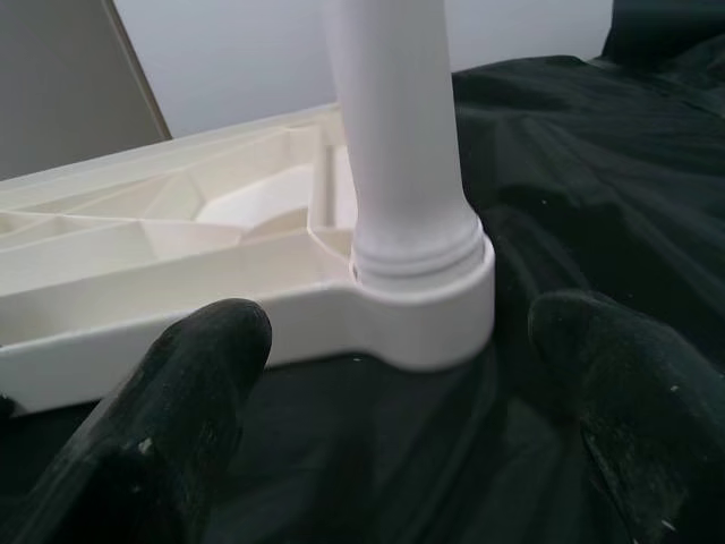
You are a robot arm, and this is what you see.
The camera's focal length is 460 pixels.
How far away from the viewer does the corner socket at [425, 307] sit?
1) 4 inches
2) 6 inches
2)
Please give distance of the point at [210, 438] from the corner socket at [425, 307].
1) 4 inches
2) 2 inches
1)
At what distance from the camera does the point at [399, 419] appear?
1) 4 inches
2) 3 inches
3) 6 inches
3)
Relative to the camera, is the point at [399, 209] nearer than the point at [655, 445]?
1) Yes
2) No
2)
What is the distance between the camera and the point at [210, 438]?
1) 2 inches
2) 3 inches
2)
please estimate depth for the point at [390, 394]
1) 6 inches
2) 2 inches
3) 1 inch
4) 4 inches
1)
How far does the point at [390, 394] sit from the point at [655, 445]?
1) 9 inches
2) 6 inches
3) 4 inches
3)
Compare the point at [376, 397] with the point at [636, 333]: which one is closer to the camera?
1) the point at [376, 397]
2) the point at [636, 333]
2)
